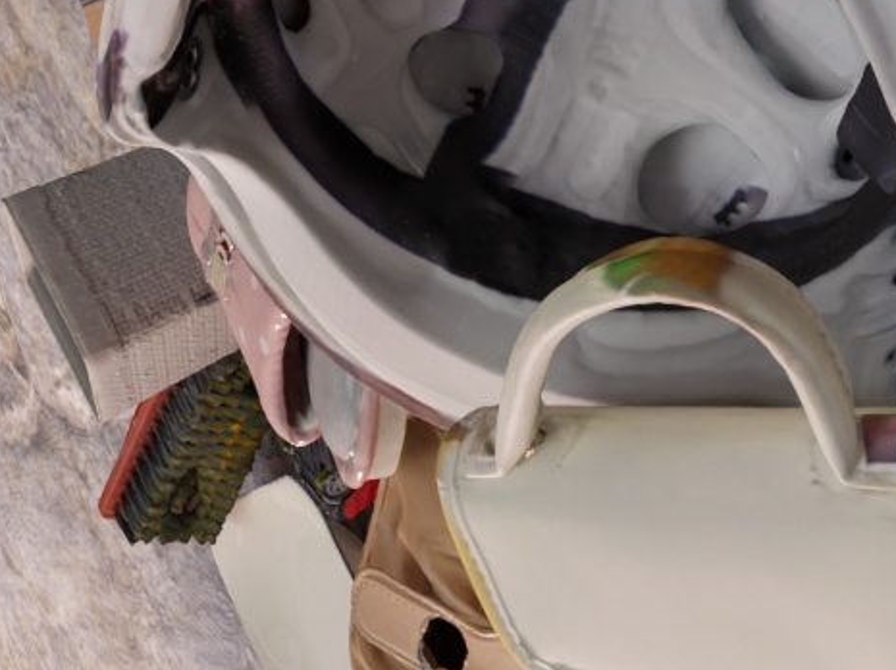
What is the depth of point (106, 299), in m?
0.748
